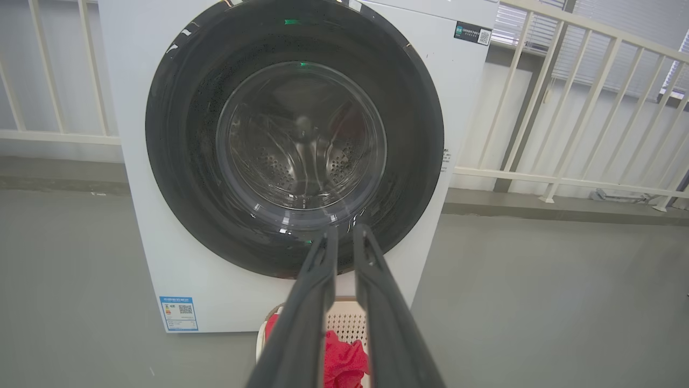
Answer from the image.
The camera sees point (536, 282) at a depth of 103.5 centimetres.
The camera depth at point (194, 204) is 45.6 centimetres.
When point (167, 359) and point (508, 331) are compared by distance to the camera, the closer is point (167, 359).
